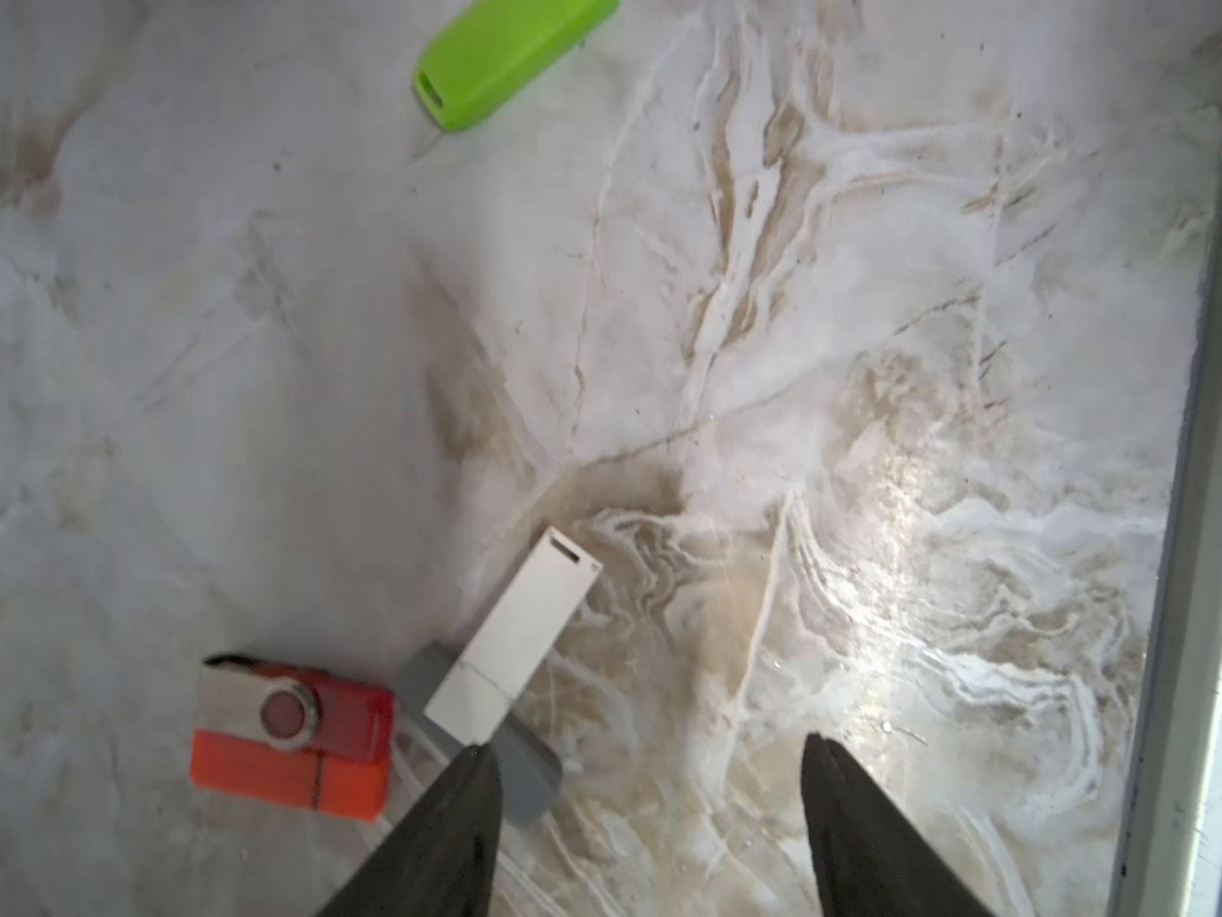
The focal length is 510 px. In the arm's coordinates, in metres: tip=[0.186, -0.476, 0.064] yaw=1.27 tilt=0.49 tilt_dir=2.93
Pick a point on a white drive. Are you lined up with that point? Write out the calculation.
White drive: at (511, 635)
Spot straight below the gripper: (663, 666)
Error right in the image ≈ -0.040 m
Error up in the image ≈ 0.011 m
Image right, in the arm's axes = (cos(yaw), sin(yaw)) = (cos(1.27), sin(1.27)) = (0.296, 0.955)
Image up, in the arm's axes = (-sin(yaw), cos(yaw)) = (-0.955, 0.296)
Move = error right × image right + error up × image up = -0.040 × (0.296, 0.955) + 0.011 × (-0.955, 0.296) = (-0.022, -0.035) m
Goal = tip + move = (0.186, -0.476) + (-0.022, -0.035) = (0.164, -0.511) m
Length of the move = √((-0.022)² + (-0.035)²) = 0.041 m
Lined up (within 0.02 m)? 0.041 ≥ 0.02, so no
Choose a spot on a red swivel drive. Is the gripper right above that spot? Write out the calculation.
Red swivel drive: at (297, 711)
Spot straight below the gripper: (663, 666)
Error right in the image ≈ -0.099 m
Error up in the image ≈ -0.009 m
Image right, in the arm's axes = (cos(yaw), sin(yaw)) = (cos(1.27), sin(1.27)) = (0.296, 0.955)
Image up, in the arm's axes = (-sin(yaw), cos(yaw)) = (-0.955, 0.296)
Move = error right × image right + error up × image up = -0.099 × (0.296, 0.955) + (-0.009) × (-0.955, 0.296) = (-0.021, -0.097) m
Goal = tip + move = (0.186, -0.476) + (-0.021, -0.097) = (0.165, -0.573) m
Length of the move = √((-0.021)² + (-0.097)²) = 0.099 m
Lined up (within 0.02 m)? 0.099 ≥ 0.02, so no
